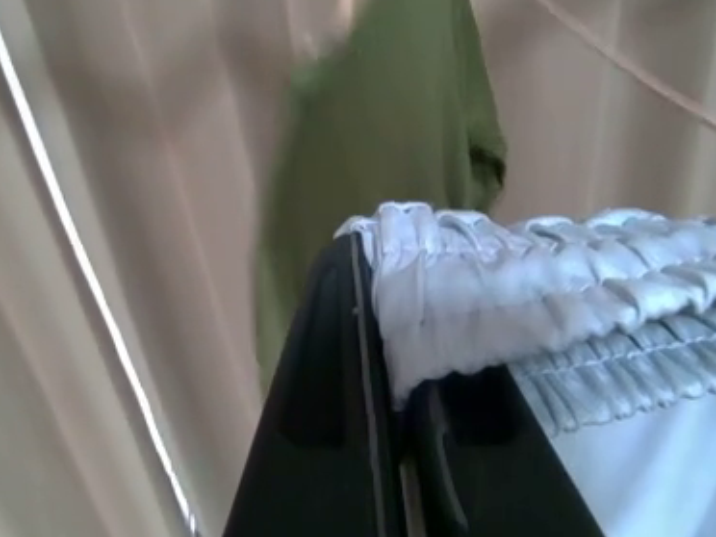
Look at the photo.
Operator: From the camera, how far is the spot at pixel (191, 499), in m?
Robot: 0.777
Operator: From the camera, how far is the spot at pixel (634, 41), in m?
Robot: 0.644
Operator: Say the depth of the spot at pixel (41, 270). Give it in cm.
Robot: 56.9
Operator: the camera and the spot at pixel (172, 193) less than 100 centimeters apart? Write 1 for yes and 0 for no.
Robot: 1
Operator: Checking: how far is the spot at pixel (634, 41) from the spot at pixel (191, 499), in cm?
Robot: 72.7
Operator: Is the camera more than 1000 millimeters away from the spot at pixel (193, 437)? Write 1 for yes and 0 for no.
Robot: 0
